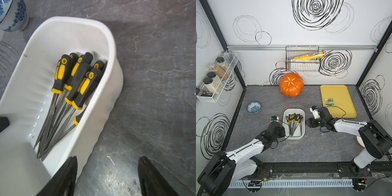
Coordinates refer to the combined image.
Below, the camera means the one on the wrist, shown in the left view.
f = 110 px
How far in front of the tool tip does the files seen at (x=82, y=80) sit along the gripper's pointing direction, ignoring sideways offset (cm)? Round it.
8 cm.
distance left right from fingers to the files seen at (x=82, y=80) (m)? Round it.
0.03 m left.
